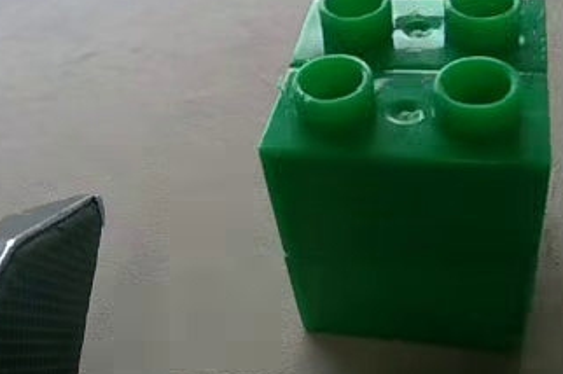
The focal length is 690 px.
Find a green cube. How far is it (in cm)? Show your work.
Location: (408, 170)
Endpoints: (261, 140), (550, 172)
Span in pixels = √((550 - 261)² + (172 - 140)²) = 291 px
Real span ≈ 3.1 cm
Depth = focal length · real span / span in pixels = 690 · 3.1 / 291 = 7.4 cm
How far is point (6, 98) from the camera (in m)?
0.158
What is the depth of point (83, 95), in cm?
15.3
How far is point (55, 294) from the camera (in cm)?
8.1
